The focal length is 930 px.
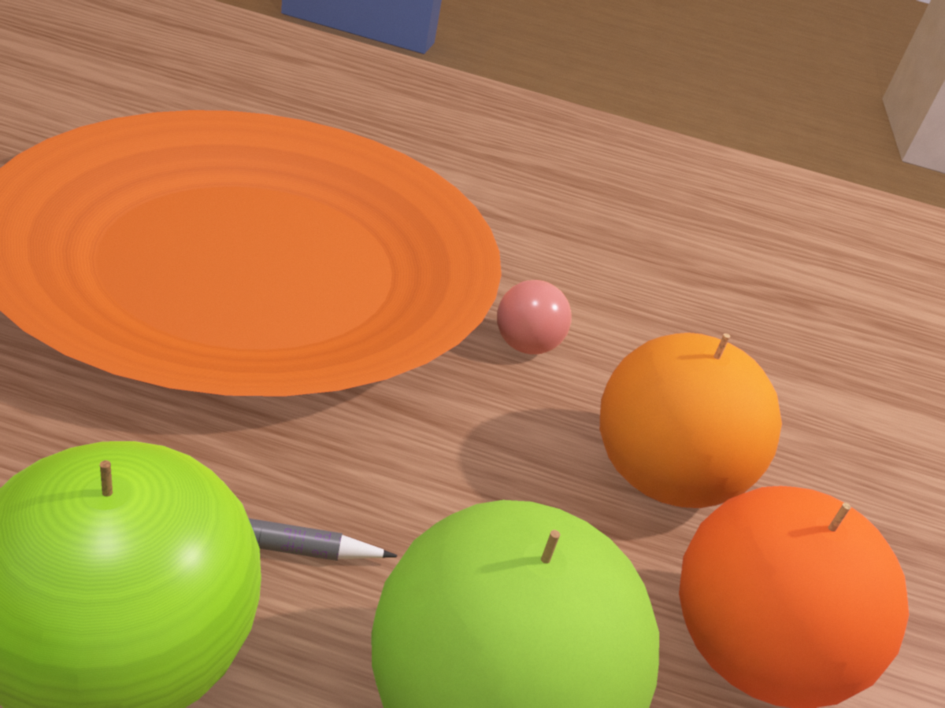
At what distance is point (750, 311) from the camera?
1.605 feet

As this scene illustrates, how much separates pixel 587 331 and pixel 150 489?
0.844ft

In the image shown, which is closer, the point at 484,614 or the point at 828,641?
the point at 484,614

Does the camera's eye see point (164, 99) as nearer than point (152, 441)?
No

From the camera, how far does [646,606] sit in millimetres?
244

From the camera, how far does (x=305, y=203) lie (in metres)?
0.480

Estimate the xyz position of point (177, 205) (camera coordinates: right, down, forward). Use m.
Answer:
(-0.145, -0.073, 0.455)

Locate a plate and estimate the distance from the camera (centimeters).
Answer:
[239, 253], 43.4 centimeters

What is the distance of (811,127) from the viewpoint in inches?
104.21

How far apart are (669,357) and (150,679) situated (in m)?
0.204

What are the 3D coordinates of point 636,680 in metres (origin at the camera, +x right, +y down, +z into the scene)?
(0.041, 0.082, 0.232)

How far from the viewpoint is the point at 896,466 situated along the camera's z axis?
1.346 feet

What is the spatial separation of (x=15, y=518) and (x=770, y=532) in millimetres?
207

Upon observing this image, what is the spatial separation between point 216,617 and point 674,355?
0.187 m

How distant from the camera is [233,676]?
0.896ft

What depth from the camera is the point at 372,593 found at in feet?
1.000

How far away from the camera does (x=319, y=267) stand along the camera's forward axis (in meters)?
0.437

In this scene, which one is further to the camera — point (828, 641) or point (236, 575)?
point (828, 641)
